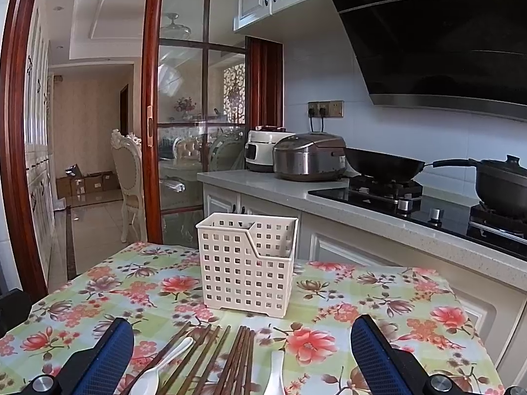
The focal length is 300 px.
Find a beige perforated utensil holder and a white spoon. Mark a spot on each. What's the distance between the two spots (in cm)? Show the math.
Beige perforated utensil holder: pixel (247, 254), depth ≈ 46.0 cm
White spoon: pixel (143, 392), depth ≈ 30.8 cm
Gap across the image ≈ 19.7 cm
Depth gap = 46.0 − 30.8 = 15.2 cm
Total distance = √(gap across the image² + depth gap²) = √(19.7² + 15.2²) = 24.9 cm
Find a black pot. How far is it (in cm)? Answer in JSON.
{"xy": [493, 190], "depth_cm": 60.0}
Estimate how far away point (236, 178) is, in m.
1.391
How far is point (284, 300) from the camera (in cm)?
47.2
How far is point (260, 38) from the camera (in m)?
1.603
